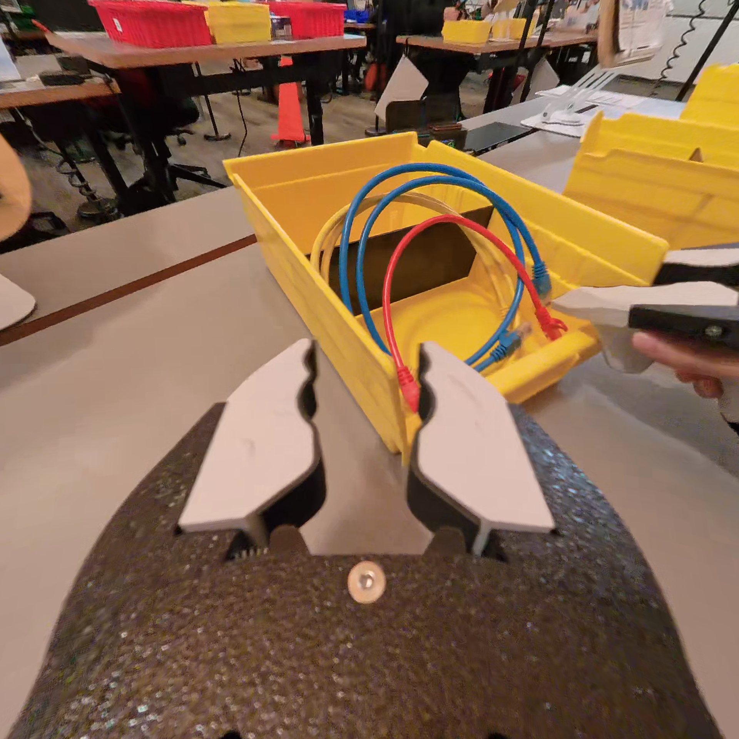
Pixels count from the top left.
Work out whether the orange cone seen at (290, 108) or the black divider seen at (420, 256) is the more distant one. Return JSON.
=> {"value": "orange cone"}
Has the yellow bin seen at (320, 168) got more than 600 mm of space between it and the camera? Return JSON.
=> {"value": false}
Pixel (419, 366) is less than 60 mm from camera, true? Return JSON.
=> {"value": false}
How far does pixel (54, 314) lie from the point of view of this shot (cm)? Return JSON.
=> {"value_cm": 29.6}
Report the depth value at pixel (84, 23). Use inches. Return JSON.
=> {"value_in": 61.6}
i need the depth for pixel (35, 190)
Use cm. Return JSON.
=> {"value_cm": 210.2}
